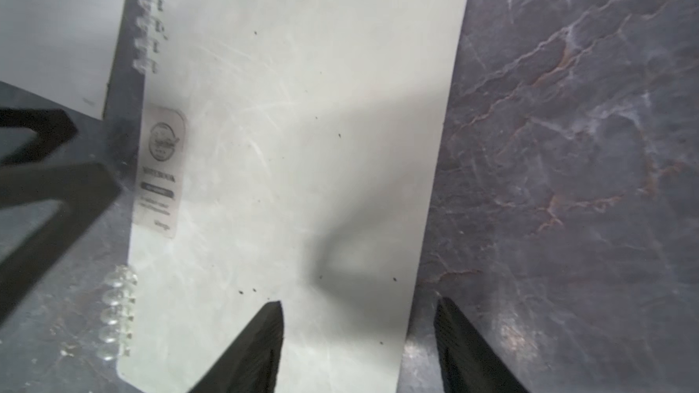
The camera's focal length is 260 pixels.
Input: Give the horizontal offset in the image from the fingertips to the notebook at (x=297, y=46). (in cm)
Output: 2.9 centimeters to the left
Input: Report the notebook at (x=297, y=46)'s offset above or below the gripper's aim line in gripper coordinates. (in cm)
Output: 8.3 centimeters up
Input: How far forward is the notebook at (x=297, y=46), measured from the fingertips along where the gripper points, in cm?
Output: 7.1 centimeters
